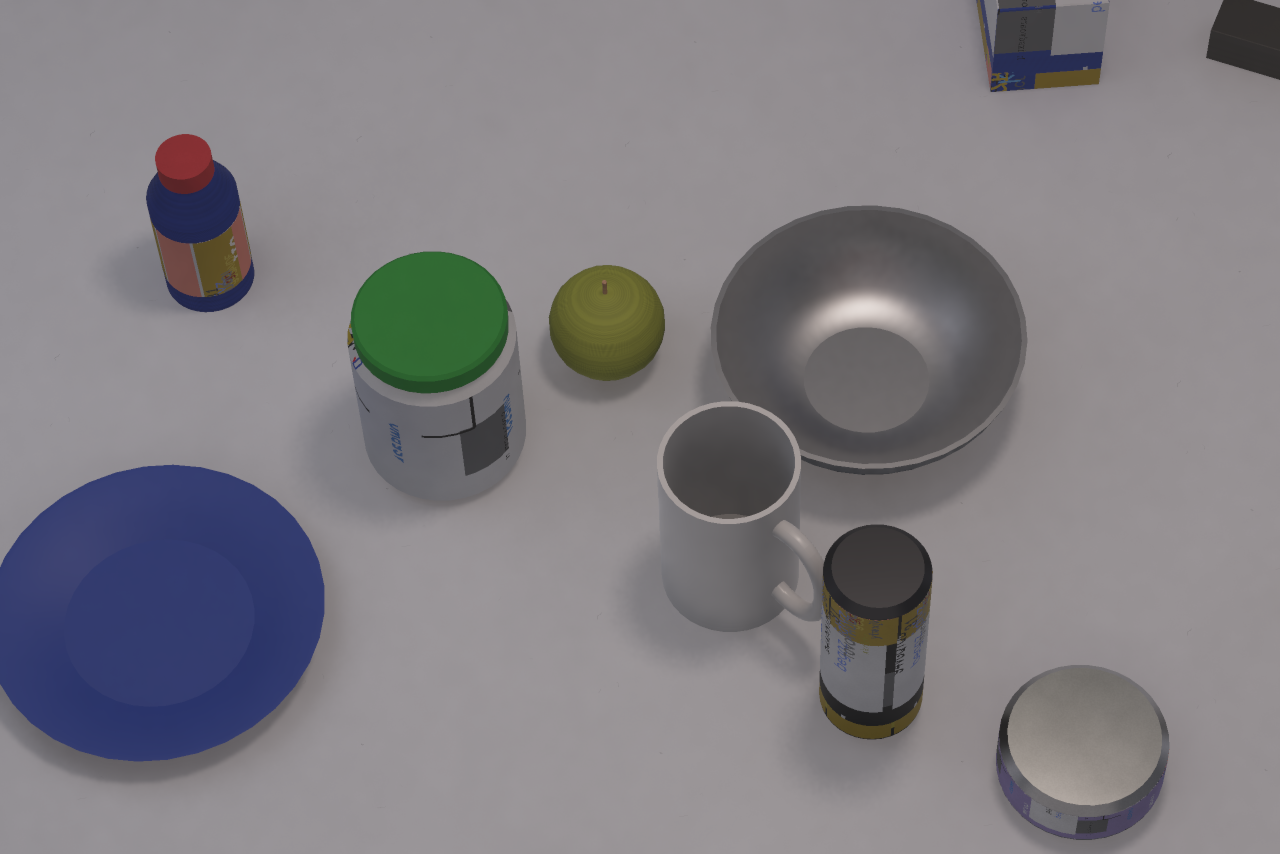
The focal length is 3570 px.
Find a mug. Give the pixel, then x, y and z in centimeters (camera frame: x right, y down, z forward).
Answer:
(737, 554), at (4.9, 6.4, 179.1)

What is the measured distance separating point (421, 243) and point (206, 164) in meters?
0.155

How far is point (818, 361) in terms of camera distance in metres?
1.942

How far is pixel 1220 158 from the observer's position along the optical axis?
6.602 feet

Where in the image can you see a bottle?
(199, 226)

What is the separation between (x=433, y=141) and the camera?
2034 mm

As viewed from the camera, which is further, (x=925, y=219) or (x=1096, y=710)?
(x=925, y=219)

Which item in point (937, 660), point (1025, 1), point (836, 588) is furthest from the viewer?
point (1025, 1)

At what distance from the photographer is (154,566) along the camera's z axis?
188.5cm

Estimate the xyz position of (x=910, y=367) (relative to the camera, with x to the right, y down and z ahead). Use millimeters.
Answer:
(147, -32, 1939)

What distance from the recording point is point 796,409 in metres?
1.925

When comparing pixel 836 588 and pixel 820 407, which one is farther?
pixel 820 407

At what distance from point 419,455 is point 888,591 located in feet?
0.932

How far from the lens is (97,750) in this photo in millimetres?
1813

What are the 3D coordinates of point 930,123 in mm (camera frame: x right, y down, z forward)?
(165, -173, 2031)

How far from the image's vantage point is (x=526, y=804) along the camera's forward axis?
180.9cm

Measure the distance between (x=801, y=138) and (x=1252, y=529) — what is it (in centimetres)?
34.9

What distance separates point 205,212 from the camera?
6.256 ft

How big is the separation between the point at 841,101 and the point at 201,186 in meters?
0.381
